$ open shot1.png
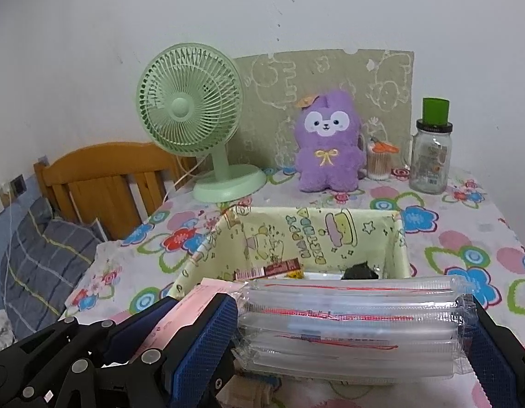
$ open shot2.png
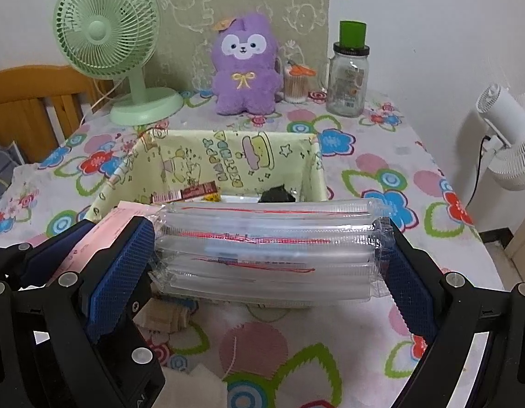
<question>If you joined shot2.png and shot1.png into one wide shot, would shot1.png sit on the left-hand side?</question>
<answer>Yes.</answer>
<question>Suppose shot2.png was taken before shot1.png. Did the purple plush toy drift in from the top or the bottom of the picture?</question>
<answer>The top.</answer>
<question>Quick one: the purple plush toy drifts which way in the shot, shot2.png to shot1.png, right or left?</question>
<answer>Right.</answer>
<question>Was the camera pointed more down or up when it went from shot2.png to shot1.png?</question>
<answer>Up.</answer>
